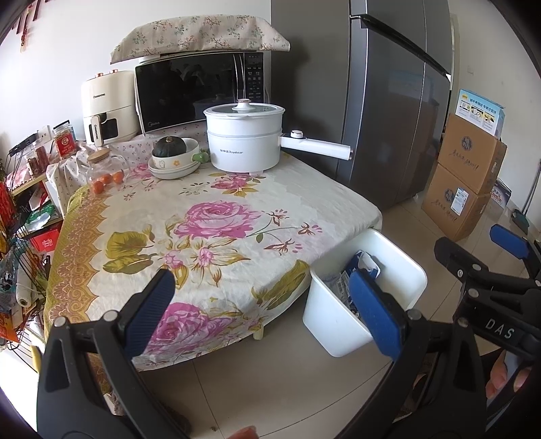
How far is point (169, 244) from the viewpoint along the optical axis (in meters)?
0.365

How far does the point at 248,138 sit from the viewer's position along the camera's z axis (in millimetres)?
505

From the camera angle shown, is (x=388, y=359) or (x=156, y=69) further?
(x=156, y=69)

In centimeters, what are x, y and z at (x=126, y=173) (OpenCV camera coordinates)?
(-45.9, -13.4, 59.4)

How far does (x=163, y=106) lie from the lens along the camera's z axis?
563 mm

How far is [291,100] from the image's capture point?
32.07 inches

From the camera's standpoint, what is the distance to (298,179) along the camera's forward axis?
0.562m

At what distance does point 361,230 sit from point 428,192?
2.931 feet

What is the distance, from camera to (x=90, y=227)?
1.286ft

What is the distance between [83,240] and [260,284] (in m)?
0.424

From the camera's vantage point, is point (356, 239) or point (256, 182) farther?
point (256, 182)

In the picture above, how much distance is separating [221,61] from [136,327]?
0.734m

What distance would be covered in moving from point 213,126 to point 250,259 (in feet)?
1.208

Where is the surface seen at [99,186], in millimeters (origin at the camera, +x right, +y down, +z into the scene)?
(-513, -82, 508)

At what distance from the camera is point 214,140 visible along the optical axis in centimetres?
53.4

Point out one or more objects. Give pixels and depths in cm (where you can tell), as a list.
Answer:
- white electric pot [245,135]: 49.9 cm
- bin [330,326]: 38.3 cm
- glass jar [105,169]
- air fryer [108,105]: 52.3 cm
- microwave [200,89]: 58.3 cm
- wire rack [17,257]

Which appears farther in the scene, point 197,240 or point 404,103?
point 404,103

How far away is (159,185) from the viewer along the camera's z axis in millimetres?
539
